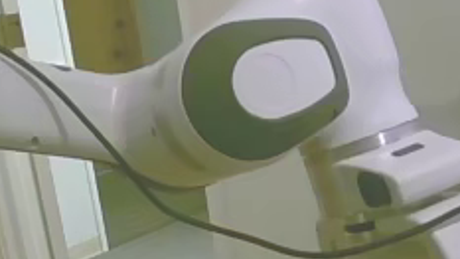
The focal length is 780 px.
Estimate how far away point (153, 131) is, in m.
0.51
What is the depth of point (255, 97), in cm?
45.5
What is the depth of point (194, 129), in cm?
45.9
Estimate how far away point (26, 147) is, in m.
0.52
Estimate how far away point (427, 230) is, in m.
0.46
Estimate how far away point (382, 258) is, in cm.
54.1
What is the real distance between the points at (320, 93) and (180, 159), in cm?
10.0
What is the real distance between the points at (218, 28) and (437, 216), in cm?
17.2
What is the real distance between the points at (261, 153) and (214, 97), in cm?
4.5
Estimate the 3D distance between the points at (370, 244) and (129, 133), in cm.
18.8
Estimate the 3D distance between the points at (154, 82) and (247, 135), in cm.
8.7
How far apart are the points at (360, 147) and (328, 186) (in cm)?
3.6
